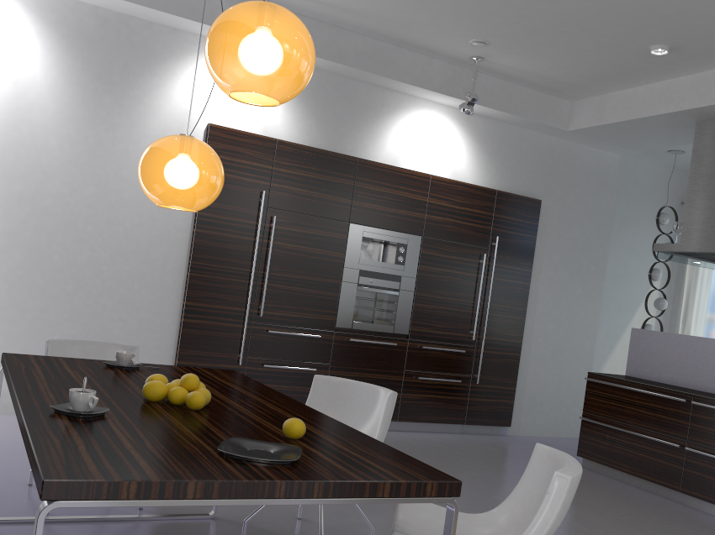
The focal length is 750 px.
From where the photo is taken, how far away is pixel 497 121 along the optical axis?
7620mm

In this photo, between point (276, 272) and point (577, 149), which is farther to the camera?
point (577, 149)

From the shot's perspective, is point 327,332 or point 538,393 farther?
point 538,393

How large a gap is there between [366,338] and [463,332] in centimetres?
111

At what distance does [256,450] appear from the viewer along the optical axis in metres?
2.13

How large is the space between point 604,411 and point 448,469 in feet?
5.25

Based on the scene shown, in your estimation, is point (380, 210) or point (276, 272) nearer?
point (276, 272)

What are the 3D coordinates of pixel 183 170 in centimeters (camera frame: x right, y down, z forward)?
(-69, -39, 299)

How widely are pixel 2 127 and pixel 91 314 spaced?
1.54 meters

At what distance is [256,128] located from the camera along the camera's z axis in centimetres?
643

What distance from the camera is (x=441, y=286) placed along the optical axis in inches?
287

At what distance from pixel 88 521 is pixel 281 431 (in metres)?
1.65

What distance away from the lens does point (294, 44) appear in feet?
7.60

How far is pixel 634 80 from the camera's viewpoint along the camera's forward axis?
6.75 m

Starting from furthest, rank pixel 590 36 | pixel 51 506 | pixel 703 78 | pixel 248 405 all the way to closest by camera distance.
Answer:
pixel 703 78 → pixel 590 36 → pixel 248 405 → pixel 51 506

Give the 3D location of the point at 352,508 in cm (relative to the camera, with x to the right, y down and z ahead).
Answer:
(-3, 143, 439)

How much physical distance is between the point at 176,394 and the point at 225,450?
0.70 meters

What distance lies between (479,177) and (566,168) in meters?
1.17

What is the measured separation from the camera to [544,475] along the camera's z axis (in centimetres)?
270

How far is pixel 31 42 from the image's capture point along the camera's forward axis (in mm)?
5584

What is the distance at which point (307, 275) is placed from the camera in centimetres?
663

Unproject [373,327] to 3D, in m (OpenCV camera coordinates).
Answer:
(0.15, 0.56, 6.96)

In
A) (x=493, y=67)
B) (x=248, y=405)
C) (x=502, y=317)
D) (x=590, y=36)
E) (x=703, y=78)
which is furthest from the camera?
(x=502, y=317)
